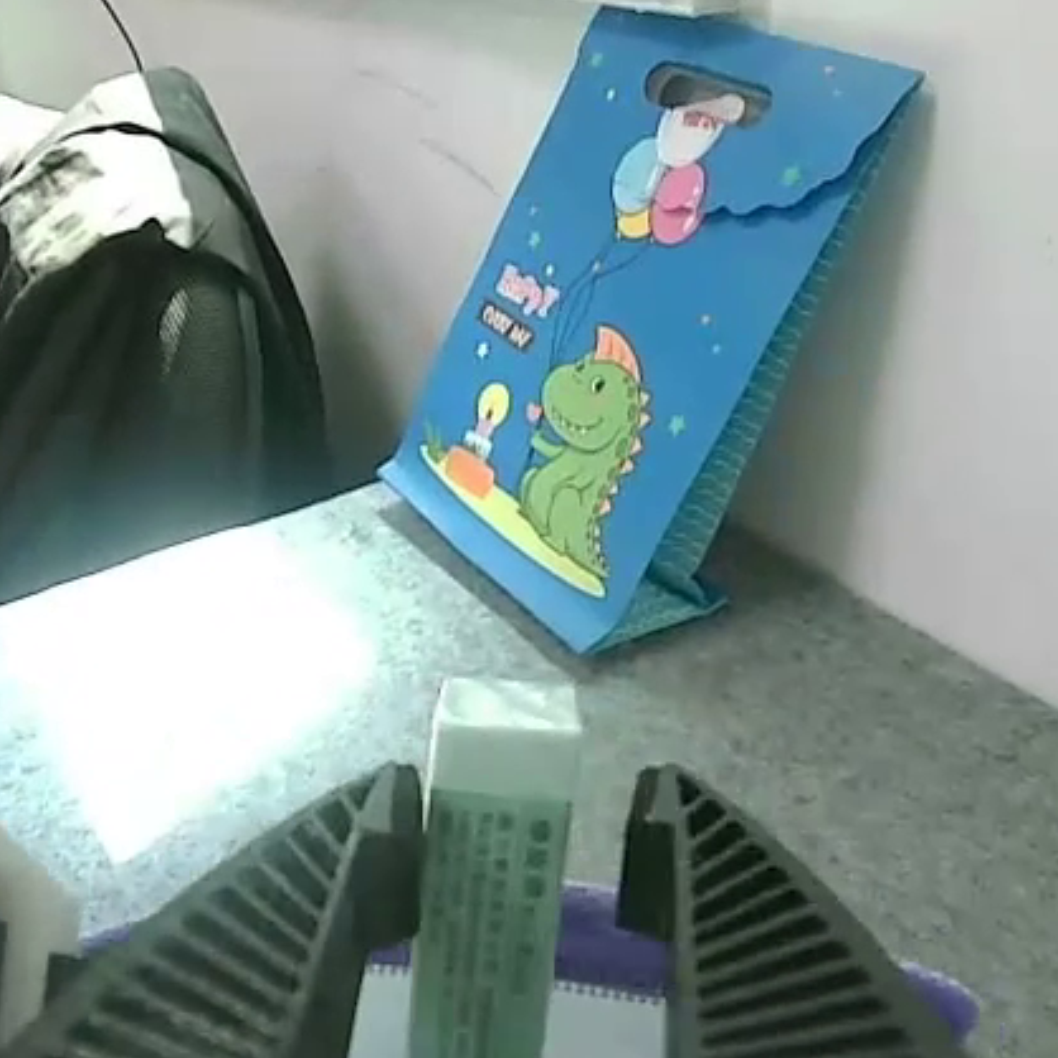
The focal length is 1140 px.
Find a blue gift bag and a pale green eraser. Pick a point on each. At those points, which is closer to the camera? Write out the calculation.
Blue gift bag: pixel (659, 299), depth ≈ 51.1 cm
Pale green eraser: pixel (487, 958), depth ≈ 12.9 cm
Compare the depths: 12.9 < 51.1
Closer to the camera: pale green eraser
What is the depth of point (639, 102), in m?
0.536
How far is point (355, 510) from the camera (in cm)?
62.4
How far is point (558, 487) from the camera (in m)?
0.539
